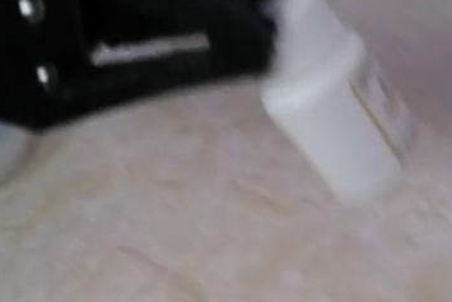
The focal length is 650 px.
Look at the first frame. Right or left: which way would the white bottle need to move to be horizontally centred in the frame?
left

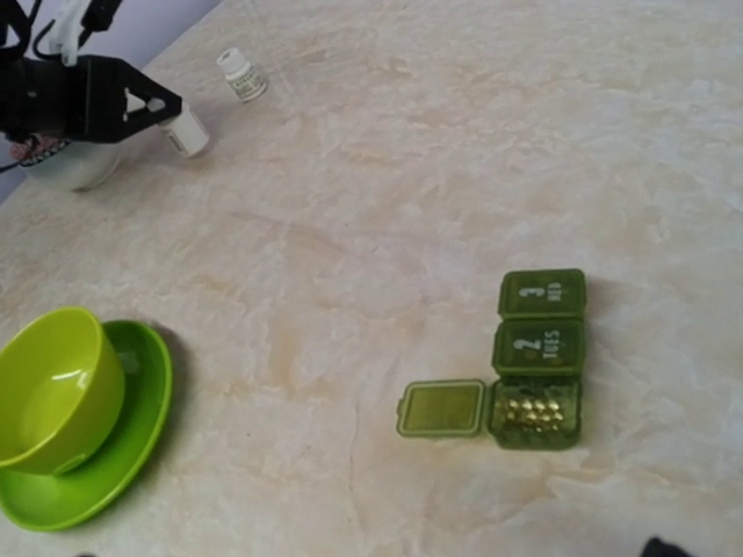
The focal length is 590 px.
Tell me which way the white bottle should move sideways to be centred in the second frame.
right

